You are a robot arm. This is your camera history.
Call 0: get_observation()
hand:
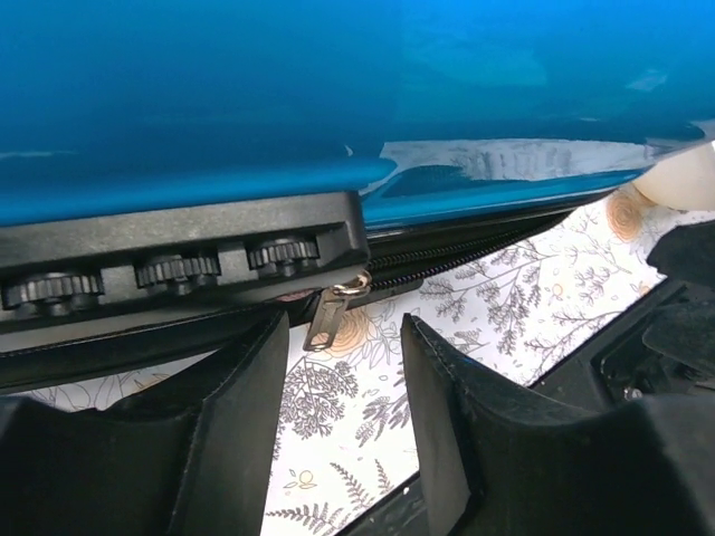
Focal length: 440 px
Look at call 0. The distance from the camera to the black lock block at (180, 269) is 64 mm.
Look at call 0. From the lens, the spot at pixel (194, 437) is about 64 mm away.
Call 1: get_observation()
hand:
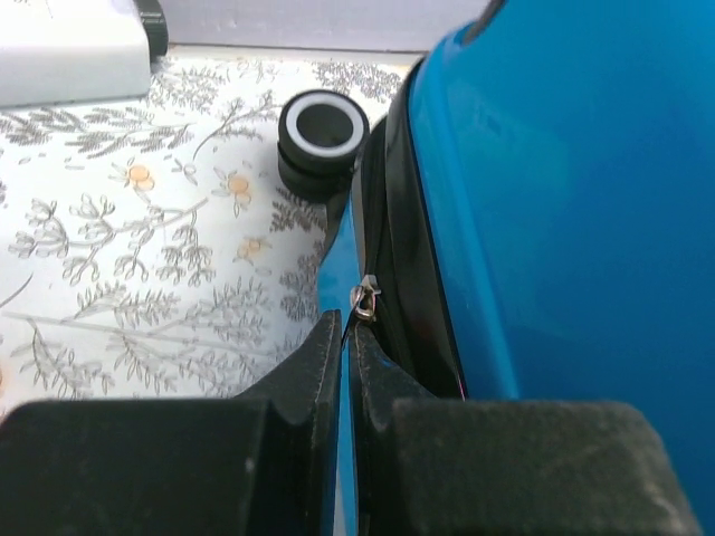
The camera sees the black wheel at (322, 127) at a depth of 259 mm.
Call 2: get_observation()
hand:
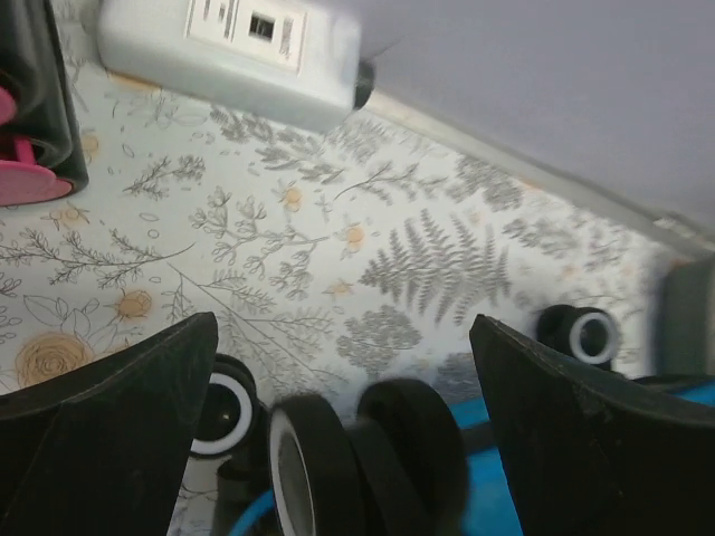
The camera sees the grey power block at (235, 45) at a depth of 274 mm.
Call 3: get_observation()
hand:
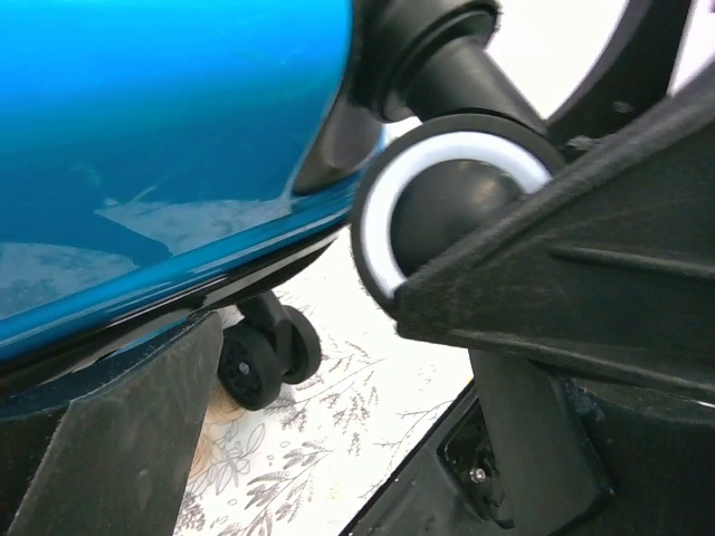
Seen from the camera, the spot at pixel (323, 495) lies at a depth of 292 mm.
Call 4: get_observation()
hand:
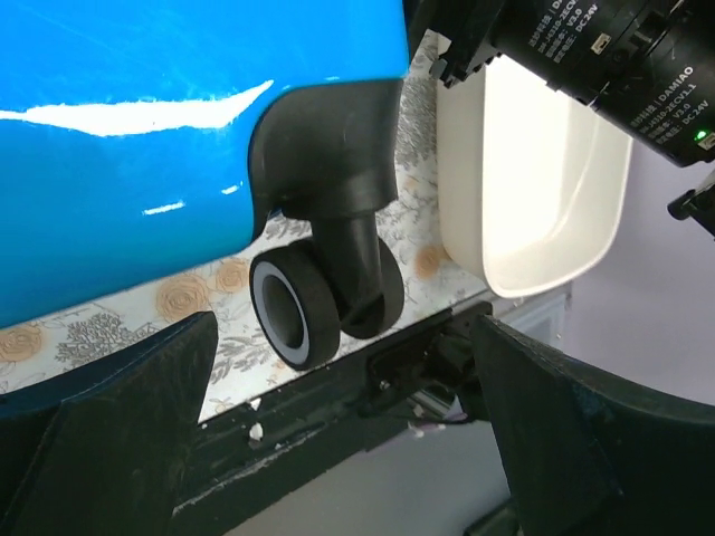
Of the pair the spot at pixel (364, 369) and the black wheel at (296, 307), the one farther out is the spot at pixel (364, 369).
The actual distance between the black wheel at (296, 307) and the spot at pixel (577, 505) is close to 118 mm.
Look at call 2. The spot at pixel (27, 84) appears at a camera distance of 138 mm.
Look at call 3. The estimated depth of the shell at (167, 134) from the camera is 75 mm.
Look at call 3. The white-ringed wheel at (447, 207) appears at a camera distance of 100 mm.
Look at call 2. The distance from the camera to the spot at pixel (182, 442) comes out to 121 mm.
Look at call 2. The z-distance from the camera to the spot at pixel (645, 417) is 65 mm.
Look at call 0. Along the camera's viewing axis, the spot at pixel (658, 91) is 81 mm out.
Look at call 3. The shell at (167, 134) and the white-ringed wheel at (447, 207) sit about 60 mm from each other.
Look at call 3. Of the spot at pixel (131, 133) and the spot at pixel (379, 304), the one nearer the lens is the spot at pixel (131, 133).
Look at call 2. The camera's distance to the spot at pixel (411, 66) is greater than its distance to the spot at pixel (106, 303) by 78 mm.
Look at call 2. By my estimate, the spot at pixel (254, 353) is 310 mm from the camera.
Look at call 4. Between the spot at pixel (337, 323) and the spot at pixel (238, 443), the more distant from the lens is the spot at pixel (238, 443).
